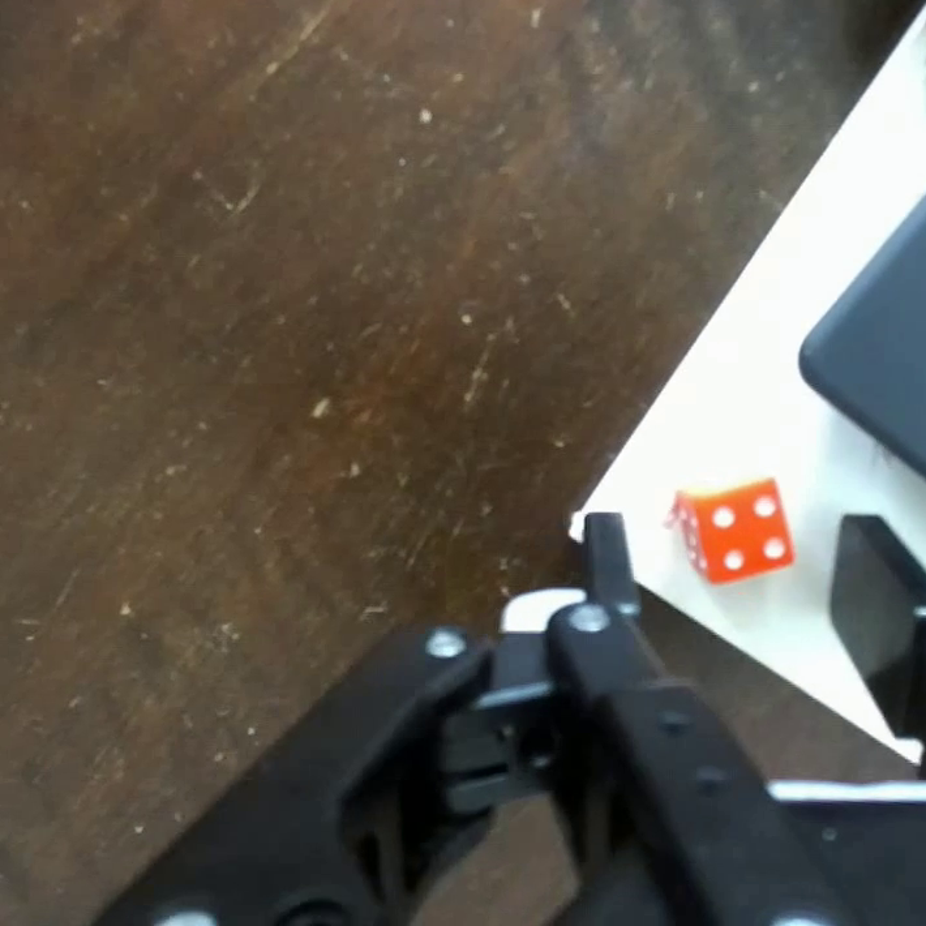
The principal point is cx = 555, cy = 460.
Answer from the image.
What would the coordinates of the orange die be in the camera's reference frame (x right, y up, z forward), in cm?
(3.0, -1.2, 15.7)
